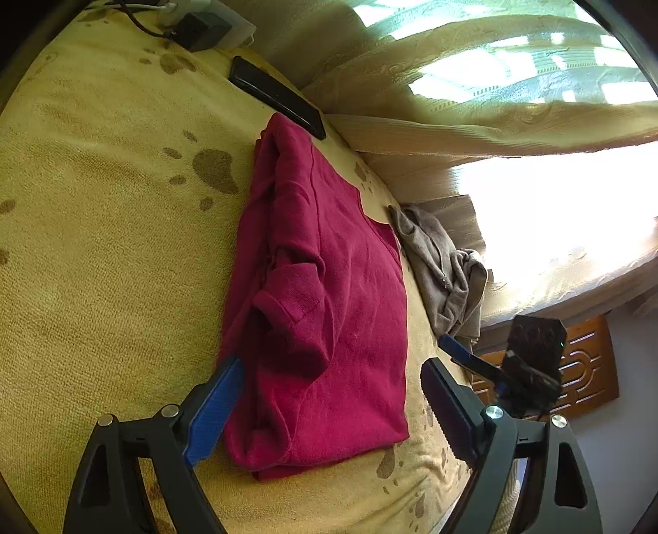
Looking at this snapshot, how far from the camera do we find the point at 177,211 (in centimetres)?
11.9

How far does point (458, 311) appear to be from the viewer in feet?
1.56

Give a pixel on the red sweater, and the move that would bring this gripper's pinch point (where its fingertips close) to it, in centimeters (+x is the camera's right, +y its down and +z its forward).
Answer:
[325, 295], offset (-0.3, -3.1, -0.3)

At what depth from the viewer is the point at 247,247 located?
0.13 m

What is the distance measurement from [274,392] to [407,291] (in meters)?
0.32

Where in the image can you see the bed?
(103,246)

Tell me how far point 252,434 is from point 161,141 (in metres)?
0.18

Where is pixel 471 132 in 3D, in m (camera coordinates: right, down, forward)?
(0.198, -0.224, 0.270)

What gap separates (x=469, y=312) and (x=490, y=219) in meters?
0.26

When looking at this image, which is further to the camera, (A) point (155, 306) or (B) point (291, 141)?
(B) point (291, 141)

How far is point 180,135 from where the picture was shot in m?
0.13

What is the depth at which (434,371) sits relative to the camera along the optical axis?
0.10 m

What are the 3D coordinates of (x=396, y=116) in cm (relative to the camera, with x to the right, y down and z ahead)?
(10.5, -28.2, 33.5)

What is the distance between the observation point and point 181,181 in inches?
4.90

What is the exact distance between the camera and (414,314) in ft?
1.29

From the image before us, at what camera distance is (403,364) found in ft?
0.80

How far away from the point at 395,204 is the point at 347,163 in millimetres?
176

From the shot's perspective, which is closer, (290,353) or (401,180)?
(290,353)

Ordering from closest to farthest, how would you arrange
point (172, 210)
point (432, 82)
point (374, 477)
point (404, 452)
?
point (172, 210), point (374, 477), point (404, 452), point (432, 82)
